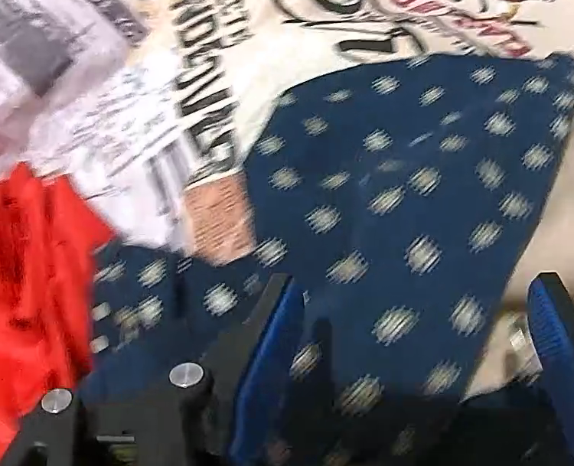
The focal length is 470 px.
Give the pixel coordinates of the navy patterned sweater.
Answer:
(408,177)

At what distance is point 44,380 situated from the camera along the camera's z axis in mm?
246

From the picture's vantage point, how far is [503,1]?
383 millimetres

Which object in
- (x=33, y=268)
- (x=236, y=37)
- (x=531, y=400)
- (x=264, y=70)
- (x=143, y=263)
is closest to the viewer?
(x=531, y=400)

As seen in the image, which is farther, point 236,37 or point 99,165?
point 236,37

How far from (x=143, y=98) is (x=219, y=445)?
0.326m

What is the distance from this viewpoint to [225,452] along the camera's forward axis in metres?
0.074

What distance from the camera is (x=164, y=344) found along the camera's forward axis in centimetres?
22.3

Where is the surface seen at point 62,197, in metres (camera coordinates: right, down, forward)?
(-0.174, -0.021, 0.330)

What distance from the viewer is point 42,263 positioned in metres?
0.285

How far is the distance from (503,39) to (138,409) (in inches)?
14.66

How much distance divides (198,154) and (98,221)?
0.295 ft

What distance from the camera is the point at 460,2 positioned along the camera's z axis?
39.2 cm

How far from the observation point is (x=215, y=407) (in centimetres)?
8.2

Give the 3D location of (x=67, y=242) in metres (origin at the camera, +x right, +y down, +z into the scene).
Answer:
(-0.155, 0.011, 0.304)

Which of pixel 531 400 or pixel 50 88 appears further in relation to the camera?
pixel 50 88

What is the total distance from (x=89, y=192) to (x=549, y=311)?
1.089 ft

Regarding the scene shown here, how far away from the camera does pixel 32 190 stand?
1.045 feet
